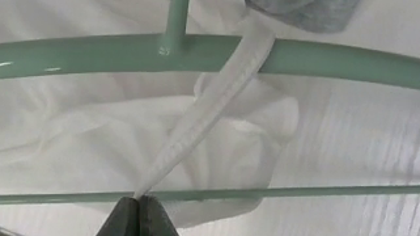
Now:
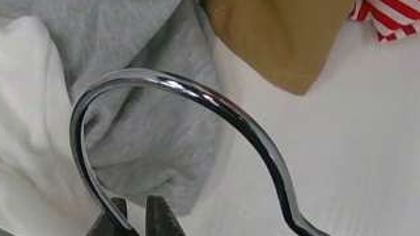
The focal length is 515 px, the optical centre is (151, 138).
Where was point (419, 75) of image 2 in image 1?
out of view
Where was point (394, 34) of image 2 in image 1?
out of view
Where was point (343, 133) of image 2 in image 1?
out of view
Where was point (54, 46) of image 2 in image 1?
out of view
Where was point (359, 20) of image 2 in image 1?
out of view
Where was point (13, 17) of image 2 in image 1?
out of view
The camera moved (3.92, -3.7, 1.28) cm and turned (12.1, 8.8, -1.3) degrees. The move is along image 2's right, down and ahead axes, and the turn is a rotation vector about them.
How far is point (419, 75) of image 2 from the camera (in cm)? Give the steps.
Match in image 1: out of view, so can't triangulate
Estimated depth ≈ 28.2 cm
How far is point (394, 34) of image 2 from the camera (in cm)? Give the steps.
Match in image 1: out of view, so can't triangulate
Estimated depth ≈ 27.0 cm
